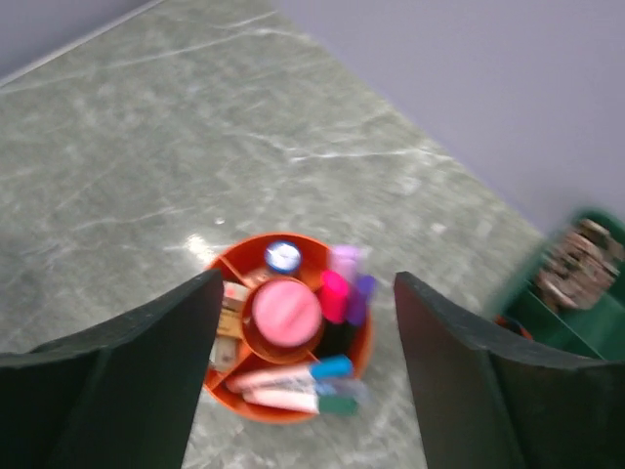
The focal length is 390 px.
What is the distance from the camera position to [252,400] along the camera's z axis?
30.6cm

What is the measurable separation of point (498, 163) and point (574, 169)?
0.269ft

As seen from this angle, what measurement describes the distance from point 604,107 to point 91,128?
544 millimetres

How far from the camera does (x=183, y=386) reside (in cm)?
11.0

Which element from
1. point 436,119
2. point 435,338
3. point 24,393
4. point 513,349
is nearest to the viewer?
point 24,393

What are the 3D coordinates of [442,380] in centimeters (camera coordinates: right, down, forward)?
(3.0, 3.6, 9.2)

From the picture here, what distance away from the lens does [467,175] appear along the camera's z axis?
483 millimetres

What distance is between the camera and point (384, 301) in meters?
0.416

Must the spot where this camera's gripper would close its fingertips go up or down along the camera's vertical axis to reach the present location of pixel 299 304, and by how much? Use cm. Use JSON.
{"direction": "down", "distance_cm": 2.9}

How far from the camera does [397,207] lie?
0.459m

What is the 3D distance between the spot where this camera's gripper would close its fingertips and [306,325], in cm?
10.8

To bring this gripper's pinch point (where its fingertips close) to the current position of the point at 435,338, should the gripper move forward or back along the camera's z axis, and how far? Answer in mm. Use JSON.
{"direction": "back", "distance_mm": 51}

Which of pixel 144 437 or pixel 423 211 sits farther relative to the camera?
pixel 423 211

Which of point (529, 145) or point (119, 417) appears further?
point (529, 145)

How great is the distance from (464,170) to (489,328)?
433mm

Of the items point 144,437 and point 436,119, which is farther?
point 436,119

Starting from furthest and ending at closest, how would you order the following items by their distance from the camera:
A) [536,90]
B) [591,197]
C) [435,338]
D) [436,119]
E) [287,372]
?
[436,119], [591,197], [536,90], [287,372], [435,338]

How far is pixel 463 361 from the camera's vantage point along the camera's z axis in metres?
0.079

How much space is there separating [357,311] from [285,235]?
91mm

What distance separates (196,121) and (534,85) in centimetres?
37.8

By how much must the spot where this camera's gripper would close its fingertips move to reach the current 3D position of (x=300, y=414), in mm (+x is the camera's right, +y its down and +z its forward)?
(-10, 120, 141)

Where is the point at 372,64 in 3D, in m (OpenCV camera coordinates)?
(0.069, -0.219, 0.501)

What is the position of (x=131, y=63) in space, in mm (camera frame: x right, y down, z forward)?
(-251, -226, 507)

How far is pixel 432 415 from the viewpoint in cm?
10.1

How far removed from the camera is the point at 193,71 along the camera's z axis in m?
0.509

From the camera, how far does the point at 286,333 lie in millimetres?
248

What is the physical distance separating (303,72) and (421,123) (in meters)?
0.174
